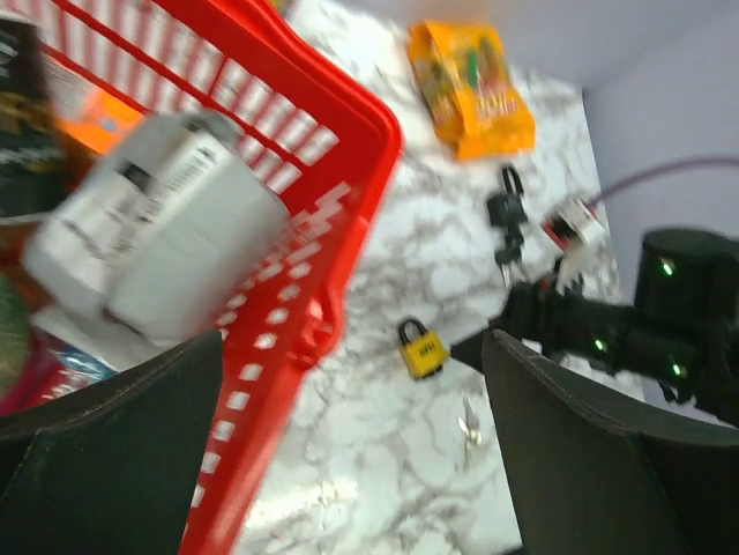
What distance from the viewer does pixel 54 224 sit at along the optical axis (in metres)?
0.244

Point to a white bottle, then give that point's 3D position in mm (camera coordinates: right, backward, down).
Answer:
(161,231), at (-117, -249, -28)

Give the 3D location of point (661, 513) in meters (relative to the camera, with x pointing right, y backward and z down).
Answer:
(0.039, -0.061, 0.031)

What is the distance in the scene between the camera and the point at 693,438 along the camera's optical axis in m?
0.061

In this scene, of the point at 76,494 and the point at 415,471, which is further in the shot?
the point at 415,471

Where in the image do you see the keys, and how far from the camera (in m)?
(468, 427), 0.550 m

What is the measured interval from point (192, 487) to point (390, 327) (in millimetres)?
408

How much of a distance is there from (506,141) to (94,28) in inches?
20.14

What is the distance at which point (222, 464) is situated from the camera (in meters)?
0.205

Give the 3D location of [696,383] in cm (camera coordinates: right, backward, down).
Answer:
(24.2, -33.3, 7.5)

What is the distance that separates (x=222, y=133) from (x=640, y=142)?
2.576ft

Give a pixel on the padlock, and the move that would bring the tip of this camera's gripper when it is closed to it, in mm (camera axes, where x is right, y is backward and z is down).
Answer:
[422,349], offset (62, -360, 56)

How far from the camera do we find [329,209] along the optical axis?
0.284 metres

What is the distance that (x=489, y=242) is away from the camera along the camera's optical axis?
63.6cm

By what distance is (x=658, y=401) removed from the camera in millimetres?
764

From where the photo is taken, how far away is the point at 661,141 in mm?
770

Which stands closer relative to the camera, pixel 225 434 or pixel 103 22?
pixel 225 434

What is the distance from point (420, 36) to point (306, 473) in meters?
0.555

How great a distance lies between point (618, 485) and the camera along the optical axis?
0.068 metres

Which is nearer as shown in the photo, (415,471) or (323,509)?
(323,509)
